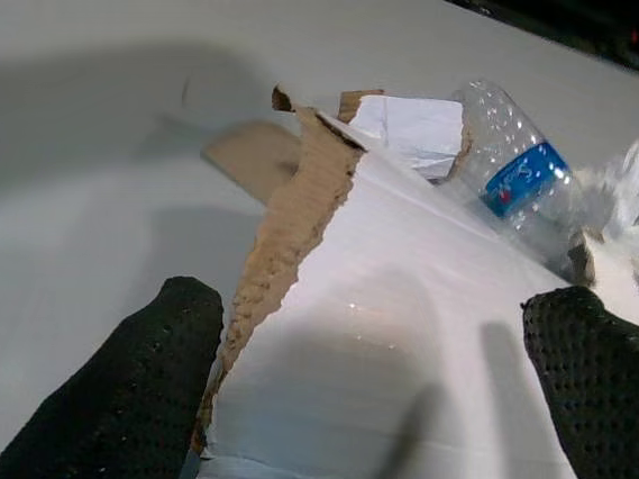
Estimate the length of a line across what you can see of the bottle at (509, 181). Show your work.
Real size ≈ 5.4 cm
Opposite edges: (489, 208), (544, 139)
Size in the image = √((544 - 489)² + (208 - 139)²) = 88 px
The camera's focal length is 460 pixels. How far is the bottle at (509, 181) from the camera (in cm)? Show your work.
Depth = focal length × real size / size in the image = 460 × 5.4 / 88 = 28.2 cm
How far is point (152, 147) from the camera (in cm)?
21.7
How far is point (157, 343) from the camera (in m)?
0.07
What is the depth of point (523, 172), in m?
0.28
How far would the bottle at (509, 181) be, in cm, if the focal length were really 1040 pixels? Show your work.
Depth = focal length × real size / size in the image = 1040 × 5.4 / 88 = 63.8 cm
